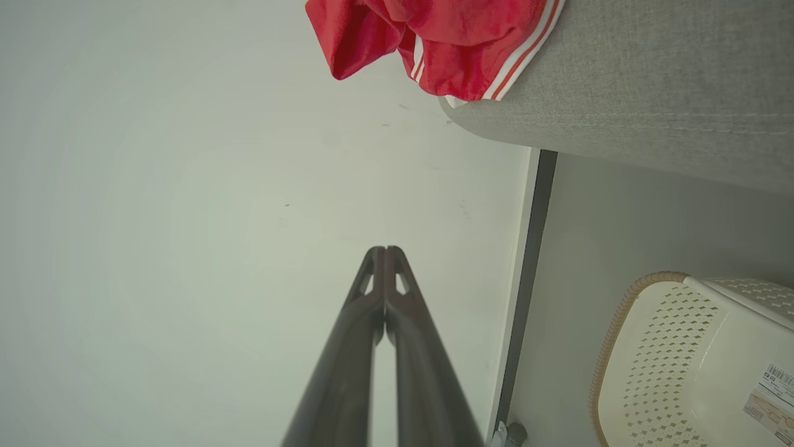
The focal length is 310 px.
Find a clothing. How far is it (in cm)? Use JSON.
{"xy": [434, 37], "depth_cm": 20.4}
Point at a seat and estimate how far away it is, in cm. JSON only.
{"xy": [651, 81], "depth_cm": 13.4}
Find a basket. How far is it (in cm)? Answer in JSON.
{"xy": [695, 366], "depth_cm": 40.7}
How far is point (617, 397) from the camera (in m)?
0.44
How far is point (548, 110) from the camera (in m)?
0.22
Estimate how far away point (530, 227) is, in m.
0.71
